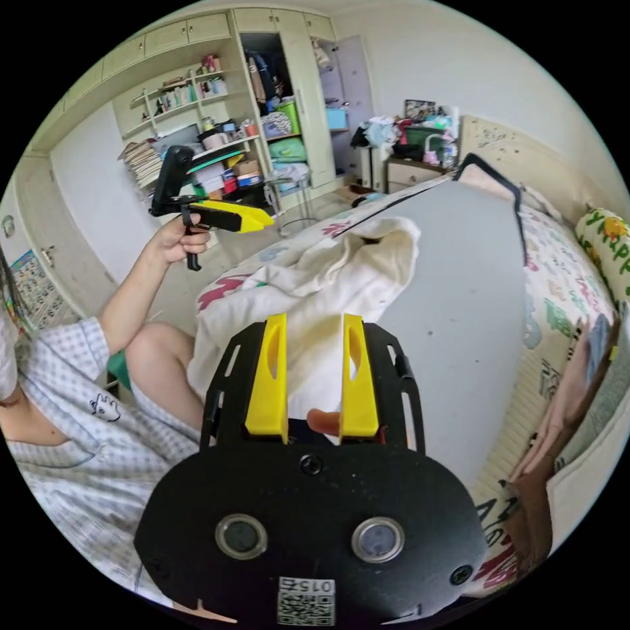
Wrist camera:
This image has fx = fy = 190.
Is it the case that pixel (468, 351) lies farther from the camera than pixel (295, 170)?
No
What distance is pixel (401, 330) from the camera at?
24.4 centimetres
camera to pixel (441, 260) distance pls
32.7 centimetres
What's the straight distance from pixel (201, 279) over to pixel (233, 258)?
32.7 centimetres
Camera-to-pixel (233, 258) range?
151.5 centimetres
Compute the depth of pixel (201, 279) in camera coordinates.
140.5 centimetres
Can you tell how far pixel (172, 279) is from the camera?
151.5 centimetres
